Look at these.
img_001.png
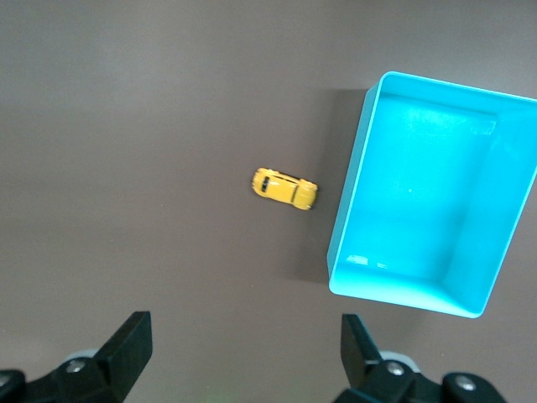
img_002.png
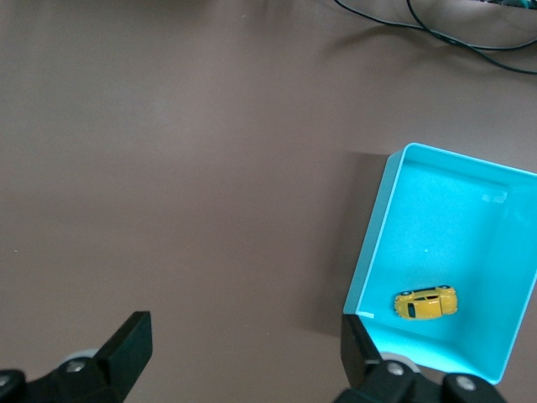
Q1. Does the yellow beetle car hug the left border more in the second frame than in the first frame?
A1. no

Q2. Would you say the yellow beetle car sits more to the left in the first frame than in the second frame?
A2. yes

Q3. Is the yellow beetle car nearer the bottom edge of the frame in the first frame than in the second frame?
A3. no

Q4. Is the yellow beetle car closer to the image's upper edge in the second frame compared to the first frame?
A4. no

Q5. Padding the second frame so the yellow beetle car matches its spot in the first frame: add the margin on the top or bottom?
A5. bottom

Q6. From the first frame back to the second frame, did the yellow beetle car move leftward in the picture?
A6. no

